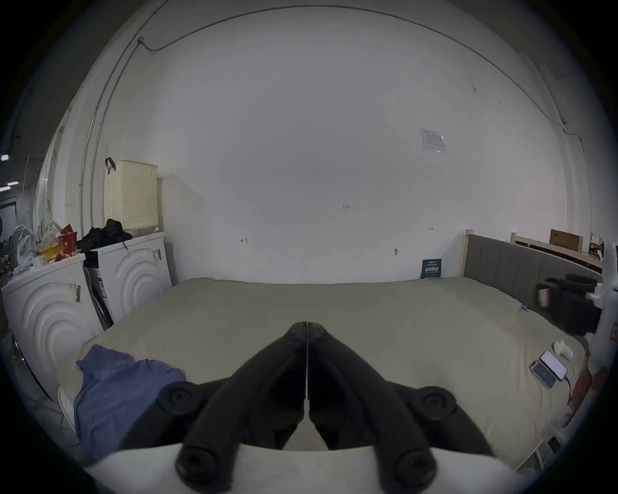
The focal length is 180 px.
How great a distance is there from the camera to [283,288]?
1040 mm

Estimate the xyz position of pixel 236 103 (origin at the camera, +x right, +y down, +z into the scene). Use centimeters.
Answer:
(-50.6, -100.8, 94.0)

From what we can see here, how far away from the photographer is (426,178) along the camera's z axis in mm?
1014

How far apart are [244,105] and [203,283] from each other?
1240 mm

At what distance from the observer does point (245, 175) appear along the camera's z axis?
1.046m

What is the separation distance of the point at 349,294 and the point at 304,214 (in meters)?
0.529

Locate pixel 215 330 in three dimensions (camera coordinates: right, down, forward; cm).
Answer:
(-36.1, 31.8, 59.9)

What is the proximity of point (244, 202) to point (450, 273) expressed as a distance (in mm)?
1566

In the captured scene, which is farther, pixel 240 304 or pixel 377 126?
pixel 377 126

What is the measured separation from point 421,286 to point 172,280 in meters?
1.803

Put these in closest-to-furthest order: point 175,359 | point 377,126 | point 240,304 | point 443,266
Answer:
1. point 175,359
2. point 240,304
3. point 377,126
4. point 443,266

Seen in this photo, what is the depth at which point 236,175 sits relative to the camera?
3.434 feet

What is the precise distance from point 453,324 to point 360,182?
2.967ft

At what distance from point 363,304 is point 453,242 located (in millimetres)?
901

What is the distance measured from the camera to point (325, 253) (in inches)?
44.14

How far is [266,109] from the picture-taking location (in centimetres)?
95.5

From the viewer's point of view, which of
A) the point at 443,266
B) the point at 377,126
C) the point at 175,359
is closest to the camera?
the point at 175,359

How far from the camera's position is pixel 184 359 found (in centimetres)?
41.7

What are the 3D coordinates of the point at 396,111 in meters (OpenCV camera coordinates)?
(0.595, -0.937, 0.928)

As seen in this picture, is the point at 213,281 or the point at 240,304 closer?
the point at 240,304

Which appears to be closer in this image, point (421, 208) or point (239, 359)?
point (239, 359)

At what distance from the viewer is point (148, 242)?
2.801 feet

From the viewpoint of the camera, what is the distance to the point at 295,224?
3.592 feet
